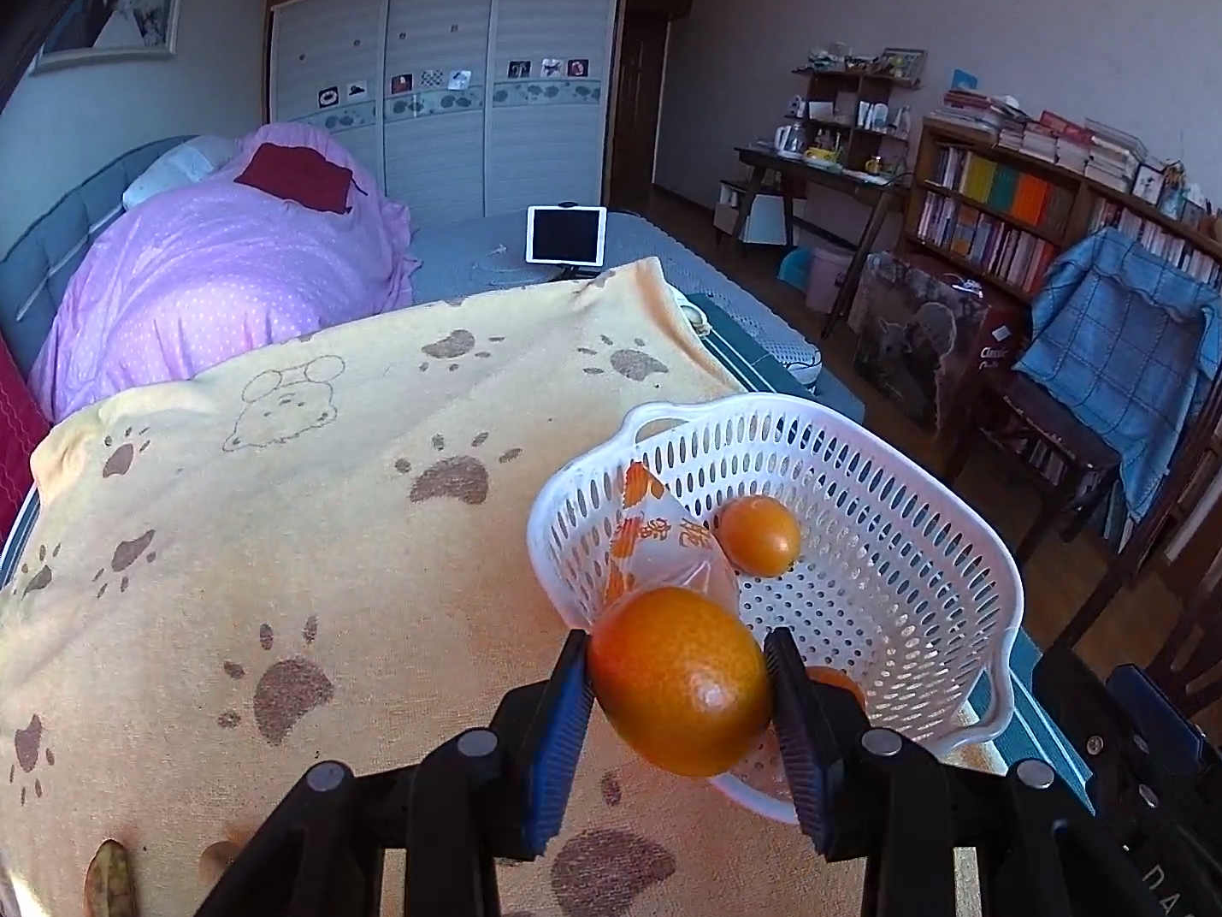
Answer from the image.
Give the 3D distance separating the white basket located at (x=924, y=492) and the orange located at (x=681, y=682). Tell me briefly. Roughly 17.3 cm.
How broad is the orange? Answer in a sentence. My estimate is 3.4 cm.
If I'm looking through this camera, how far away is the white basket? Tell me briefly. Close to 22.2 cm.
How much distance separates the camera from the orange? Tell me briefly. About 9.6 cm.
